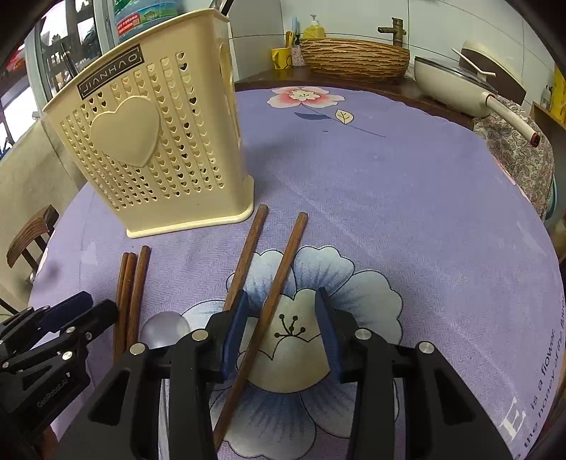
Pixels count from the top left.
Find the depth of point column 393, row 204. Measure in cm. 16.9
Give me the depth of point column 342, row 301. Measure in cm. 12.6
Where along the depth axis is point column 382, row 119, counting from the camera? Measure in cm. 28.5
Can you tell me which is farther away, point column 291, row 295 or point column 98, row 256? point column 98, row 256
